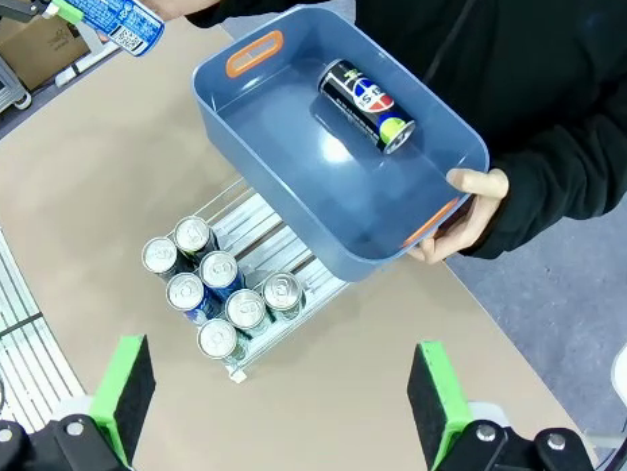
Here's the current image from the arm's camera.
Q: What is the direct line distance between the black can at (366, 105) and the dispenser at (283, 327), in inches?
A: 14.6
Q: which is deeper pixel (10, 57) or pixel (4, 201)
A: pixel (10, 57)
Q: In terms of distance to the camera, which is greater: the dispenser at (283, 327) or the black can at (366, 105)?
A: dispenser
